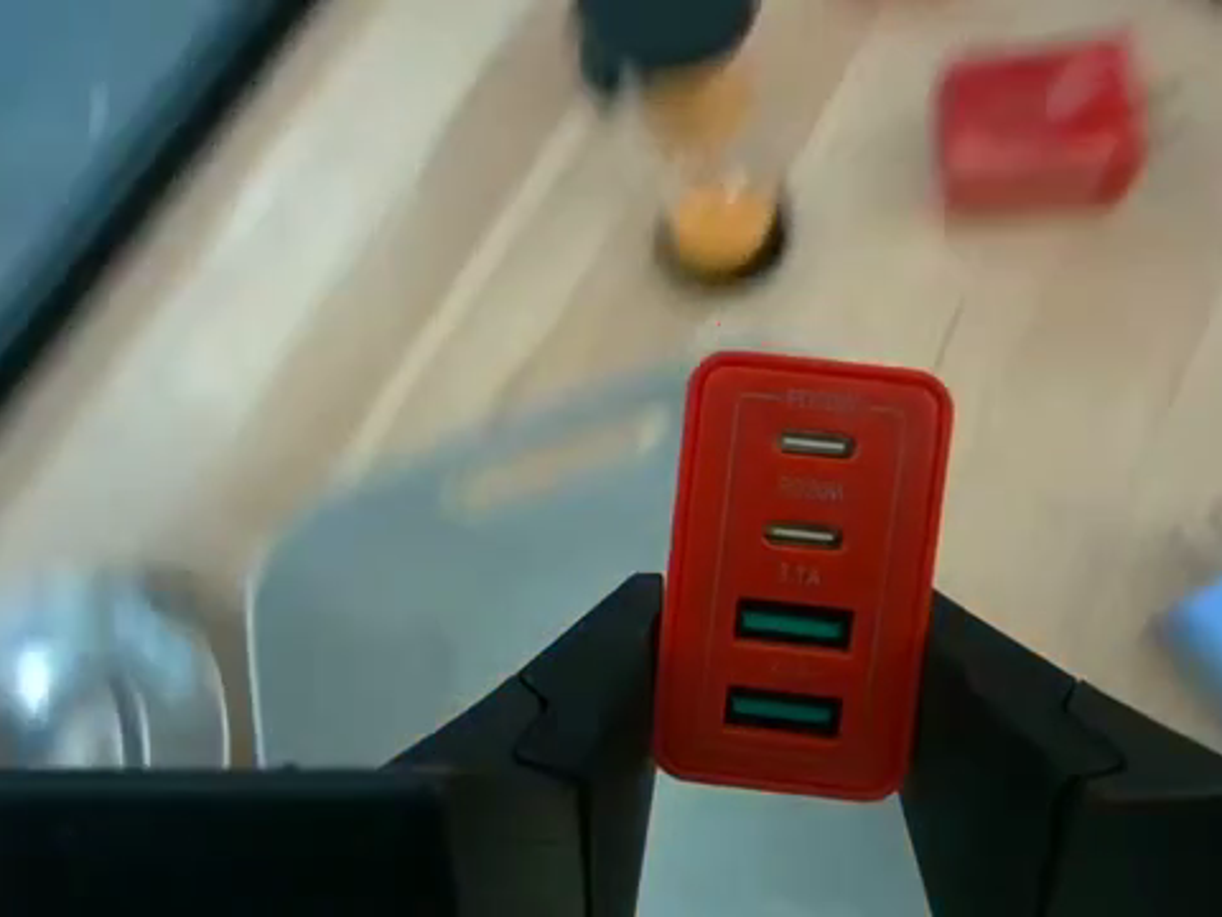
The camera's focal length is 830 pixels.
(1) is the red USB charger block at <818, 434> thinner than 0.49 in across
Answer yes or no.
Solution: No
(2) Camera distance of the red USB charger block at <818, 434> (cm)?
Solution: 8.5 cm
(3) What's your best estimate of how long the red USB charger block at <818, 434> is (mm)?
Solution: 45 mm
